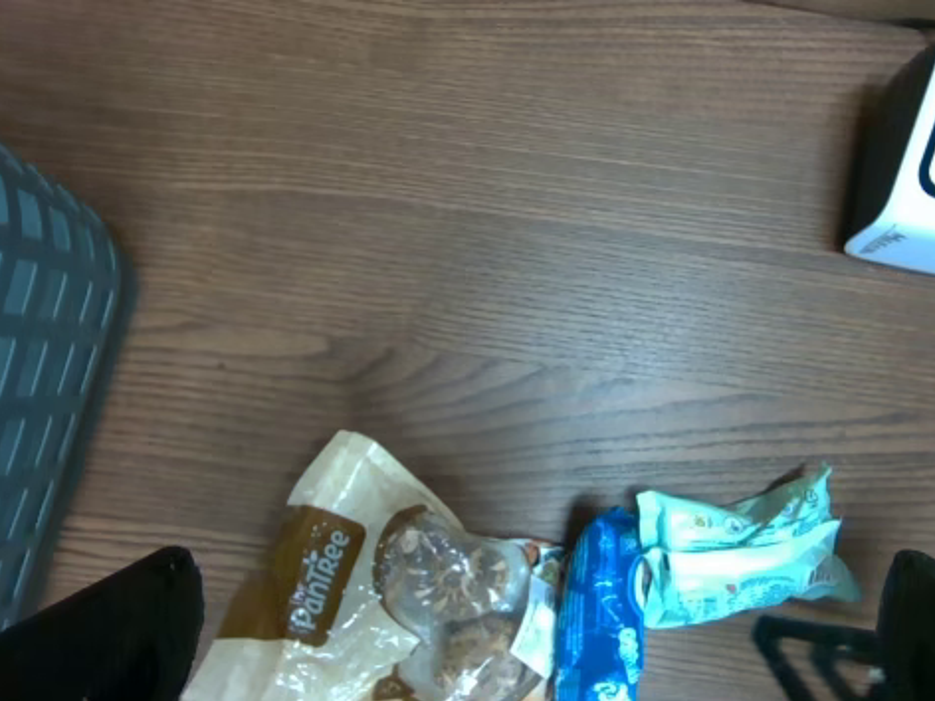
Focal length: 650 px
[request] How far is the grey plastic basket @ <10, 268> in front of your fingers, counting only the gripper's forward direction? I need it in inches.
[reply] Still 7.3 inches.
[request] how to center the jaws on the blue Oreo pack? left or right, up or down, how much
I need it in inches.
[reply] Move 1.5 inches right and 8.1 inches down.
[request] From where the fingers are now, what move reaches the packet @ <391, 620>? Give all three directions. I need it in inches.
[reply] Travel 3.0 inches left, 8.3 inches down and 7.1 inches forward.
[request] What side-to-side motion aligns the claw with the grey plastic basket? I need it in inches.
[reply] About 8.7 inches left, I think.
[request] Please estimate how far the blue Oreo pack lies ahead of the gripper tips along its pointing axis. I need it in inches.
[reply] It's 7.2 inches.
